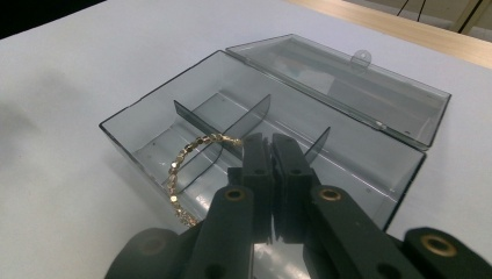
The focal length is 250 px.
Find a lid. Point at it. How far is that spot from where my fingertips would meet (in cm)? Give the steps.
Where the fingertips would meet: at (265, 153), depth ≈ 11.2 cm
Lid: at (383, 99), depth ≈ 24.3 cm
Forward = object depth - fingertip depth = 24.3 - 11.2 = 13.1 cm
Right of the fingertips ≈ 12.5 cm
Down from the fingertips ≈ -4.5 cm
Total distance = √(forward² + right² + down²) = √(13.1² + 12.5² + (-4.5)²) = 18.7 cm
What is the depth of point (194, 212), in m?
0.179
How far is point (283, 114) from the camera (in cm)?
23.1
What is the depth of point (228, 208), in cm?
6.5
